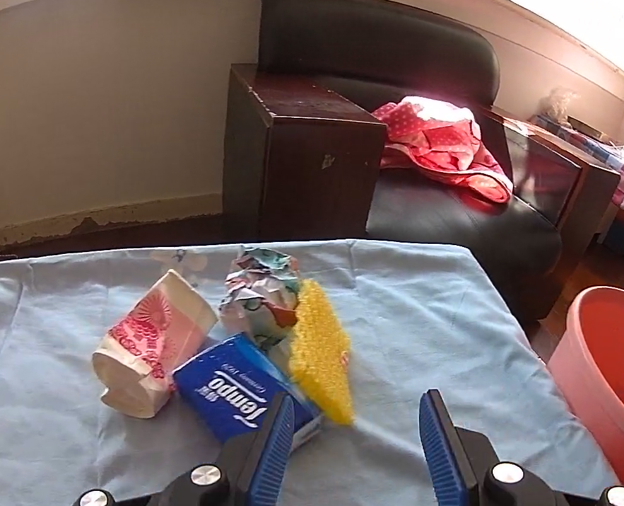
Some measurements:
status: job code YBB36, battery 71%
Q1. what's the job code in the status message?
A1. YBB36

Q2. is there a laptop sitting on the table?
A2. no, there's no laptop

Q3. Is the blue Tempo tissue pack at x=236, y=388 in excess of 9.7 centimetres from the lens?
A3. Yes.

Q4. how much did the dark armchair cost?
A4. the photo can't tell you what the armchair cost.

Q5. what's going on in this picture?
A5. a two-fingered gripper is over a light blue cloth with a crushed paper cup, a blue tempo pack, a crumpled wrapper and a yellow sponge on it, with a dark armchair and a reddish bucket nearby.

